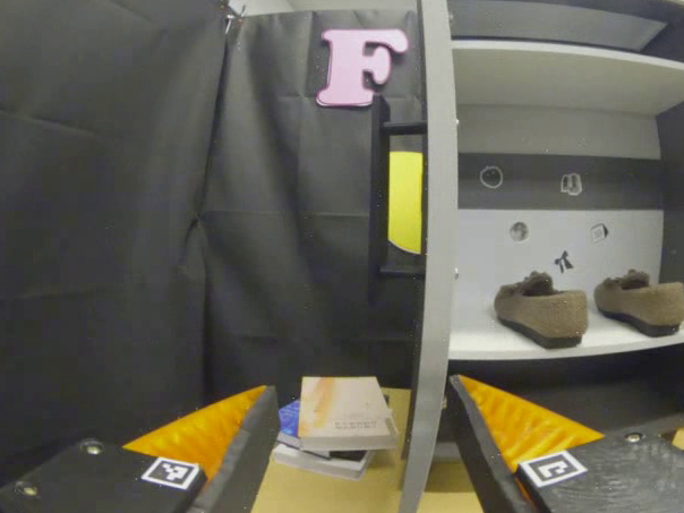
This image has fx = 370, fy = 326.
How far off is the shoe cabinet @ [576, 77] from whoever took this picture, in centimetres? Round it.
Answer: Looks like 44 centimetres.
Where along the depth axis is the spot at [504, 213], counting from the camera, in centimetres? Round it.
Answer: Depth: 64 centimetres.
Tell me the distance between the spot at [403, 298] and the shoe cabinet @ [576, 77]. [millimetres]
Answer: Best guess: 753 millimetres.
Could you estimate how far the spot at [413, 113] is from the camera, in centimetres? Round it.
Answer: Roughly 94 centimetres from the viewpoint.
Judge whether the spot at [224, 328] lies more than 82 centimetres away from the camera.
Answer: yep
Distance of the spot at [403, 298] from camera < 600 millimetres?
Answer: nope
